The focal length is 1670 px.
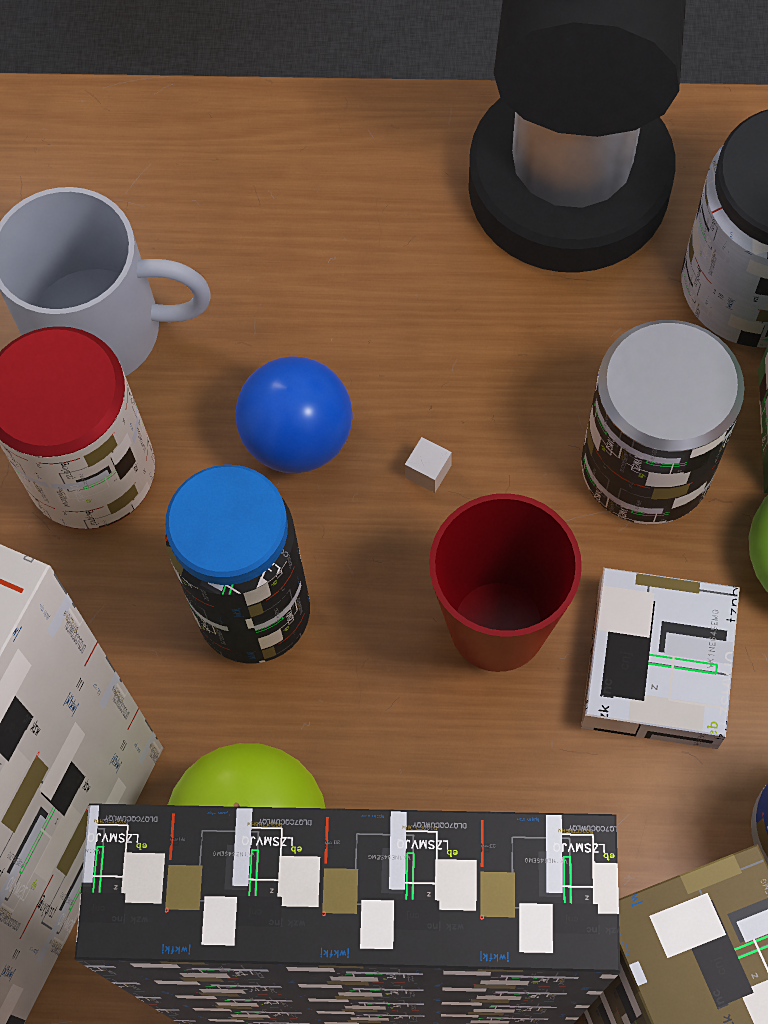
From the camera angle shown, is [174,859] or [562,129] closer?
[174,859]

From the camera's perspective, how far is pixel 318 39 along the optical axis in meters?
2.05

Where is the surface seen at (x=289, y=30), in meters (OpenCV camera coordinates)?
(-0.116, -0.592, 2.056)

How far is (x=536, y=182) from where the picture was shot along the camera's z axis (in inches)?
37.91

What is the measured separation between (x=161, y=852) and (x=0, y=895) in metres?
0.16

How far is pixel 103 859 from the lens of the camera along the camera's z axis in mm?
594

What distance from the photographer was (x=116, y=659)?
0.91 meters

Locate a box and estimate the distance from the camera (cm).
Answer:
[351, 913], 58.5 cm

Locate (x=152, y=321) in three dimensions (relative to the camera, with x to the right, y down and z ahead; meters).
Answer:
(-0.134, -0.111, 0.970)

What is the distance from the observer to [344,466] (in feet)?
3.13

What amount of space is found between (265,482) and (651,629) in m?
0.23

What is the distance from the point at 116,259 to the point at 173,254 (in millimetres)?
40

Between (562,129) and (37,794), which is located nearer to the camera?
(37,794)

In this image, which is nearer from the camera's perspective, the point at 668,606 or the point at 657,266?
the point at 668,606

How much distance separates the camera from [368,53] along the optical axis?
6.694ft

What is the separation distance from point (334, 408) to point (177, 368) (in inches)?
4.78

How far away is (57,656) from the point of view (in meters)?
0.68

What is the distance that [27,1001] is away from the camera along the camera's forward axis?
32.80 inches

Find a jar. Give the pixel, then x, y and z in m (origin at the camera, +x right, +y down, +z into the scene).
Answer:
[238, 562], at (-0.068, 0.024, 0.783)
